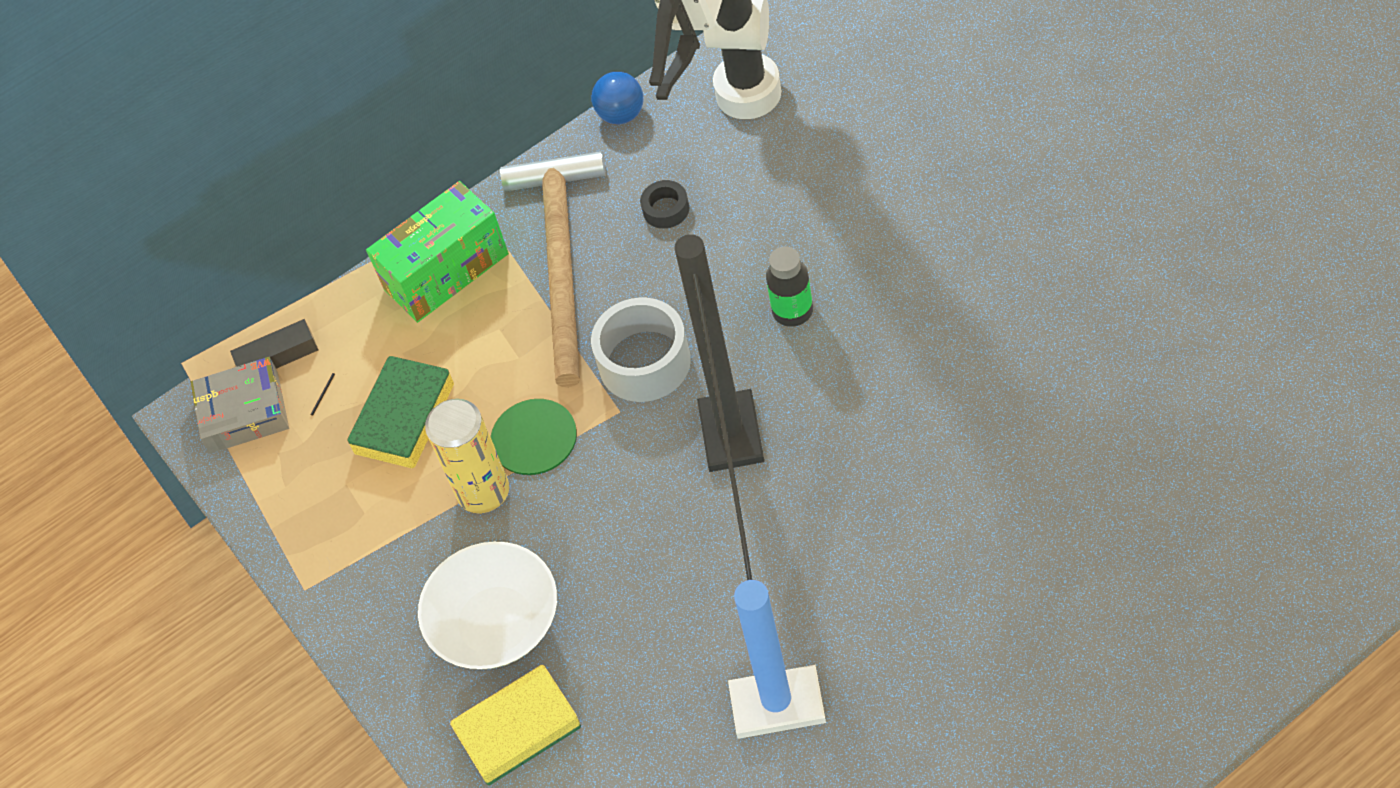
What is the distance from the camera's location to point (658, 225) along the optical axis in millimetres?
2154

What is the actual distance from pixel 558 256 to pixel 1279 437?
2.435 ft

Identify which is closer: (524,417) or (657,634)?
(657,634)

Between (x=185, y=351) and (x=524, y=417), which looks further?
(x=185, y=351)

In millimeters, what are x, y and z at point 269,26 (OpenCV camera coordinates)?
(-500, -427, 2377)

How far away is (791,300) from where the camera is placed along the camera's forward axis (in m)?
2.030

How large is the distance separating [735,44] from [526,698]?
723 mm

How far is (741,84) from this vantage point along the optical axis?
2193 mm

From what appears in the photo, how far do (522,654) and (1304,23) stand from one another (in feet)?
3.540

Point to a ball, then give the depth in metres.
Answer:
[617, 98], 2.198 metres

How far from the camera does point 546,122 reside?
2801 millimetres

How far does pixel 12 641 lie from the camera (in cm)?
282.5

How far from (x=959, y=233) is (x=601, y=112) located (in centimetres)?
41.2

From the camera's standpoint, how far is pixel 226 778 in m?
2.671

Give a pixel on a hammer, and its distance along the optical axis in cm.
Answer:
(558,246), 213.0 cm

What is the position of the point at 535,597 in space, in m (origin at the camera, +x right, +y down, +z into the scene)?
(-0.155, 0.192, 1.928)

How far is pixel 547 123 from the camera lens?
9.198 feet

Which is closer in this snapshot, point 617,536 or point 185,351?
point 617,536

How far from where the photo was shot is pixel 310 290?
2.720m
